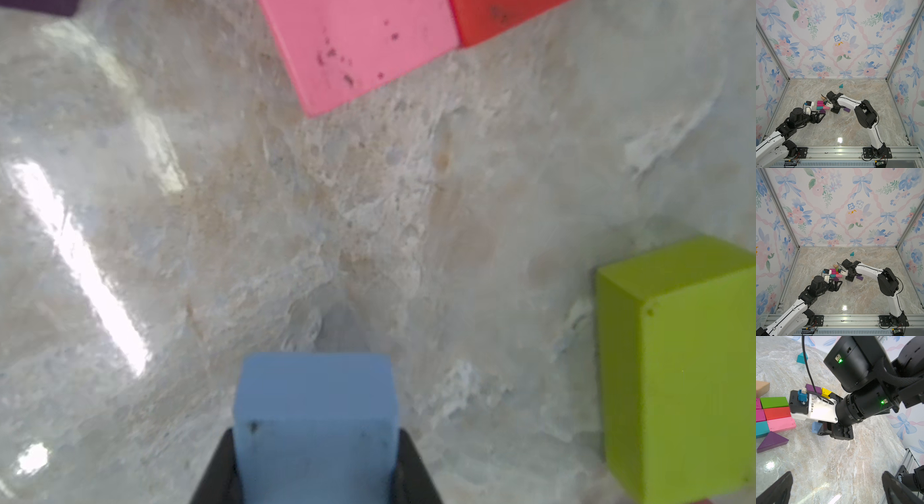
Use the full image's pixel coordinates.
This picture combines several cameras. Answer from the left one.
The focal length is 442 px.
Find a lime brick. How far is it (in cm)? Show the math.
Pixel: (679, 371)
Endpoints: (681, 242), (689, 502)
Apparent size = sqrt((689 - 681)^2 + (502 - 242)^2) = 260 px
Physical size ≈ 6.4 cm
Distance from the camera = focal length * physical size / apparent size = 442 * 6.4 / 260 = 10.9 cm
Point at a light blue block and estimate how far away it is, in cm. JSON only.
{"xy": [315, 462], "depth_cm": 7.2}
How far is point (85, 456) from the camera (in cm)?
11.2
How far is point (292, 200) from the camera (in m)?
0.098
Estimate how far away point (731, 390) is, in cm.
10.5
